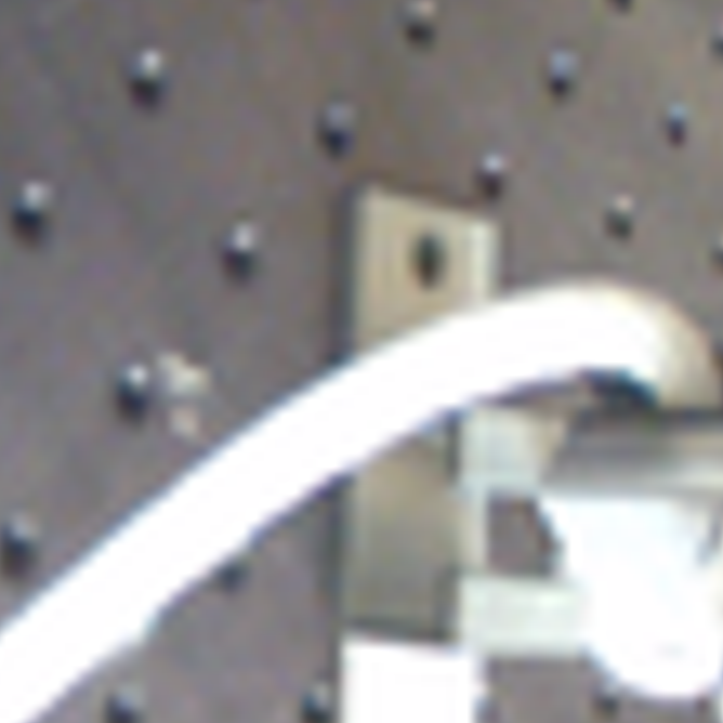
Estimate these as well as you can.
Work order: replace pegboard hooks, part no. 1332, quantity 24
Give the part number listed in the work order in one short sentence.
The part number is 1332.
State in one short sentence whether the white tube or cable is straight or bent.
It is bent in an arc.
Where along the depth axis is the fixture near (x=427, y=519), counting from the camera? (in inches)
Maybe 8.7 inches.
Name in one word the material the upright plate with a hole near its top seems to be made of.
Metal
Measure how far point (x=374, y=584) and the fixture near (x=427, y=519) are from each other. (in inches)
About 0.5 inches apart.
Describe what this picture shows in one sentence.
A blurry close-up shows a thick white tube or cable curving in front of a pale bracket-like piece on a dark board dotted with small holes.
